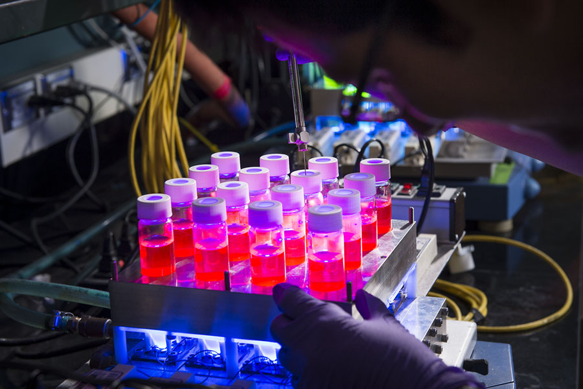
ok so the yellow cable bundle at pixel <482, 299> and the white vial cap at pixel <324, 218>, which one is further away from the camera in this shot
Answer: the yellow cable bundle
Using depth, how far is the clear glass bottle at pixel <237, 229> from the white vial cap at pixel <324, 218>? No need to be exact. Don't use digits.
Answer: nine centimetres
